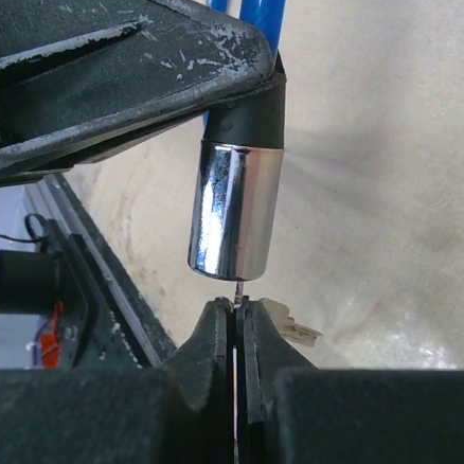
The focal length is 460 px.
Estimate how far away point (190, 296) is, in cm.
28.7
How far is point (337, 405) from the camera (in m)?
0.033
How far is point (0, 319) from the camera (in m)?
0.700
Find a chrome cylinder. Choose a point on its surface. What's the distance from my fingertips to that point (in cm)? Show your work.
Where the fingertips would meet: at (237, 297), depth ≈ 14.8 cm
Chrome cylinder: at (236, 191), depth ≈ 12.5 cm
Forward = object depth − fingertip depth = 12.5 − 14.8 = -2.3 cm
Right of the fingertips ≈ 0.0 cm
Down from the fingertips ≈ -3.3 cm
Total distance = √(forward² + right² + down²) = √((-2.3)² + 0.0² + (-3.3)²) = 4.0 cm
